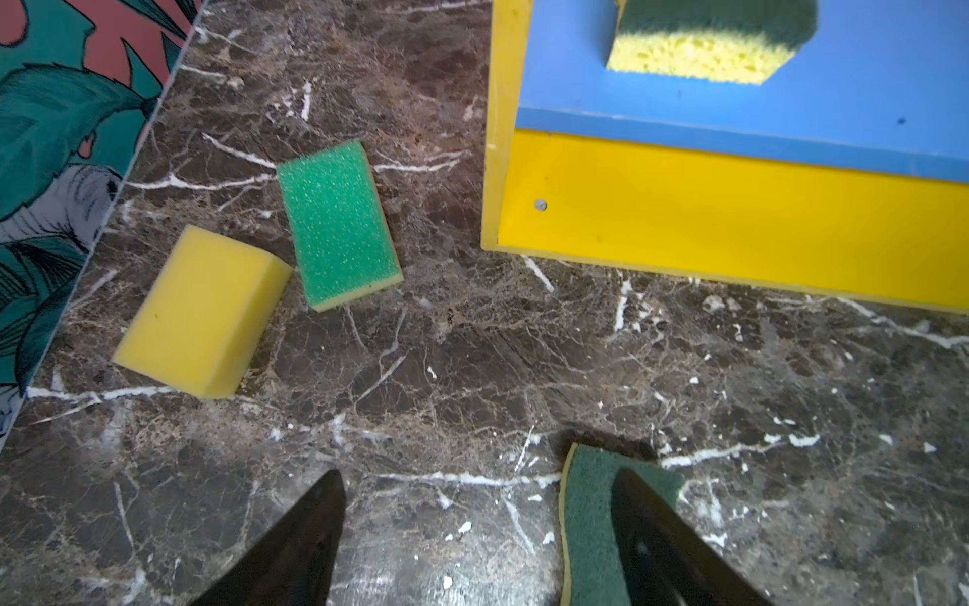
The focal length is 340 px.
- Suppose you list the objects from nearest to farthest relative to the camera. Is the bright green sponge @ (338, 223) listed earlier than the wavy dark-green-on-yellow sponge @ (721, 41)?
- No.
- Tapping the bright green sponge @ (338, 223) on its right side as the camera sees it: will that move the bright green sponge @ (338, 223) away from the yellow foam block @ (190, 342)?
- No.
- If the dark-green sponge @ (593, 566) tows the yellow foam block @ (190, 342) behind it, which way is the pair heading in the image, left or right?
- Right.
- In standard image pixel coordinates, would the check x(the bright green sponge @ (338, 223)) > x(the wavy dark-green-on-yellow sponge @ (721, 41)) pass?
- No.
